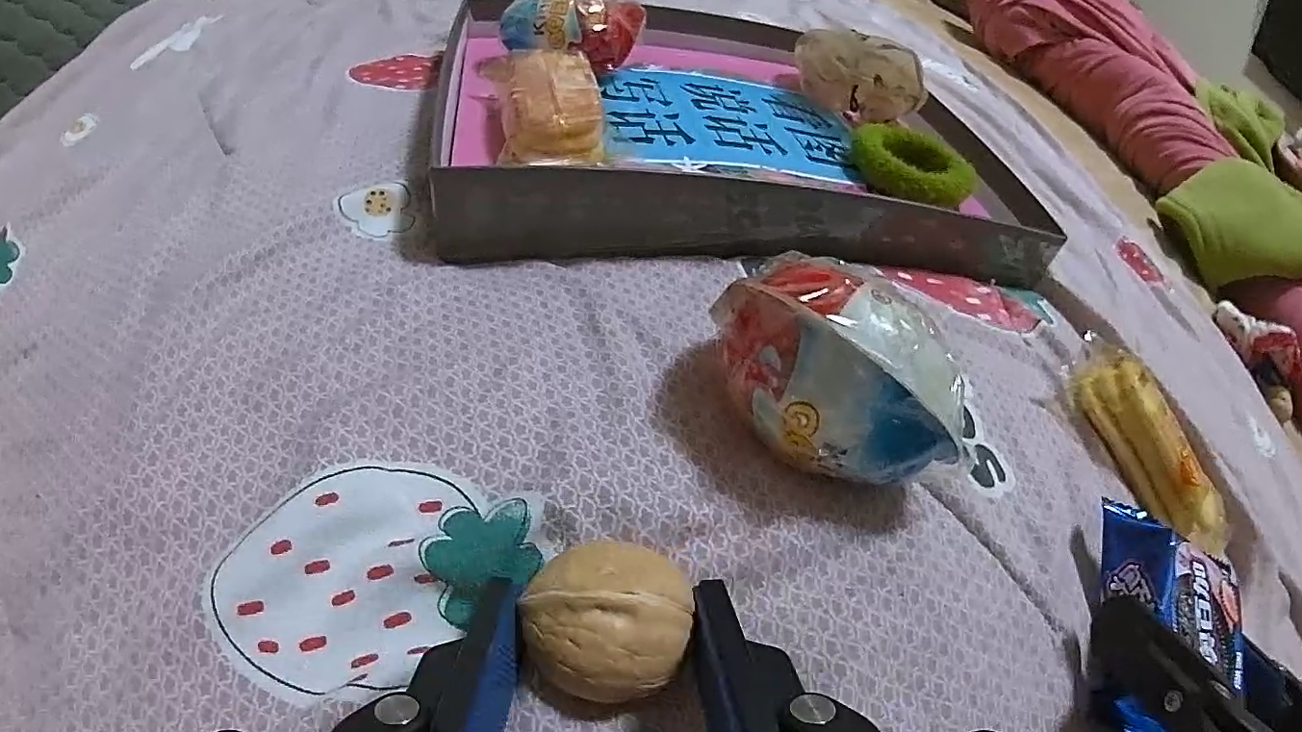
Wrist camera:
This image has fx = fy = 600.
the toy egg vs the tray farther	tray
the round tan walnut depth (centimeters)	10
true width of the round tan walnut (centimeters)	3
